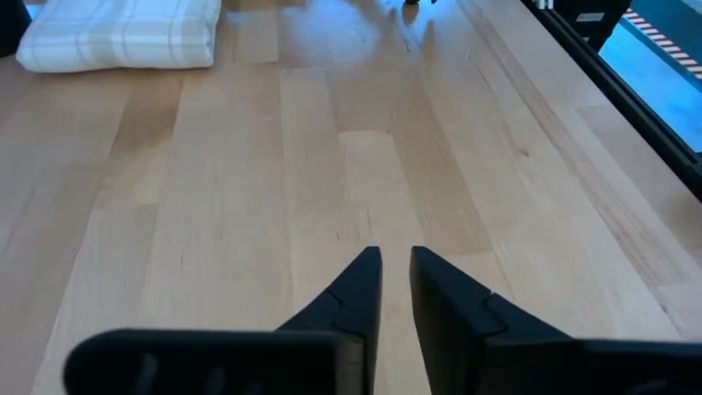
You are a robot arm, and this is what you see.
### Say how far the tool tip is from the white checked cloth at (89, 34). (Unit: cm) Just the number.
36.9

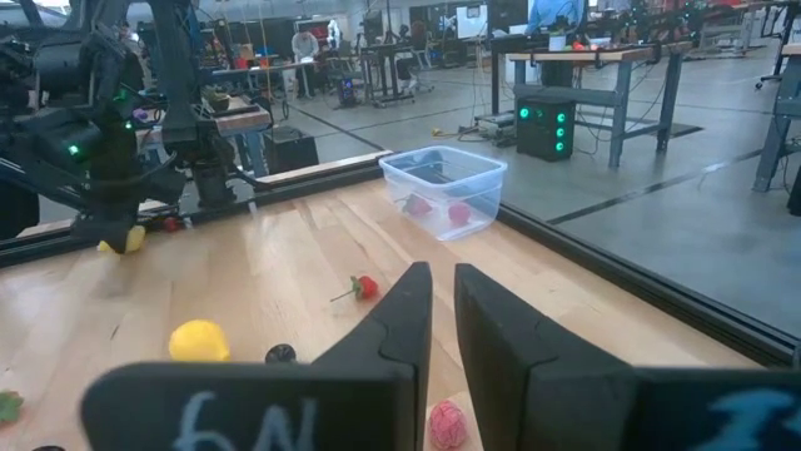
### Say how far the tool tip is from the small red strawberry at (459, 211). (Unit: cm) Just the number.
43.2

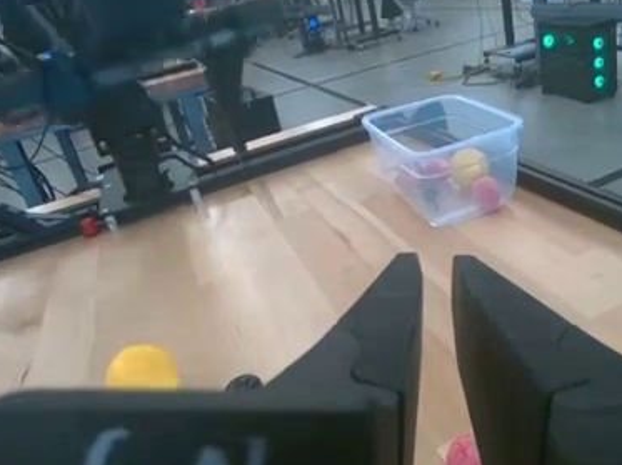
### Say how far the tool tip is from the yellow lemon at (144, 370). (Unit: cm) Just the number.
32.9

